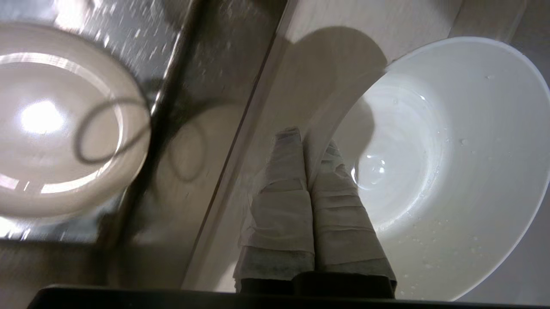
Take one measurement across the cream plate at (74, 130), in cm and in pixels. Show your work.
Physical size ≈ 19.9 cm
Edges: (74, 36), (74, 215)
Apparent size = 215 − 36 = 179 px
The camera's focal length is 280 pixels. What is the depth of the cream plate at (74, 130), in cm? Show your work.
Depth = focal length × physical size ÷ apparent size = 280 × 19.9 ÷ 179 = 31.1 cm
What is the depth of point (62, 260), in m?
0.319
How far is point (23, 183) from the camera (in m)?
0.293
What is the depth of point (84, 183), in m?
0.319
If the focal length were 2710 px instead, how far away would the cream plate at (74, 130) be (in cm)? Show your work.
Depth = focal length × physical size ÷ apparent size = 2710 × 19.9 ÷ 179 = 301.3 cm
